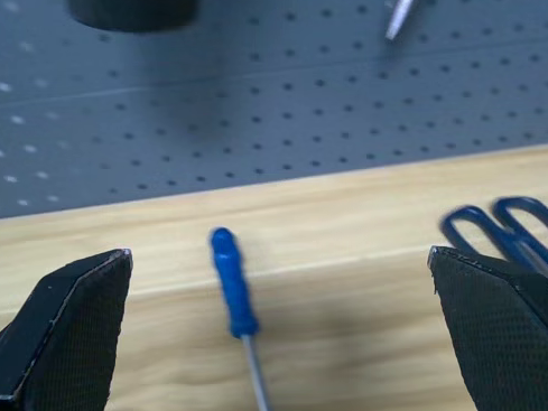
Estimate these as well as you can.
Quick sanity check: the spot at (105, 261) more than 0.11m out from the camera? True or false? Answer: False.
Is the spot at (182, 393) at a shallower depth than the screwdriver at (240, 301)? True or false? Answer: True.
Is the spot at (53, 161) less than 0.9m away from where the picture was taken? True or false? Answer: True.
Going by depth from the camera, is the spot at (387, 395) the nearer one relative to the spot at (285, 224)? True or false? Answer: True.
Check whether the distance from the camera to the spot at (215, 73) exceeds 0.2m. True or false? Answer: True.
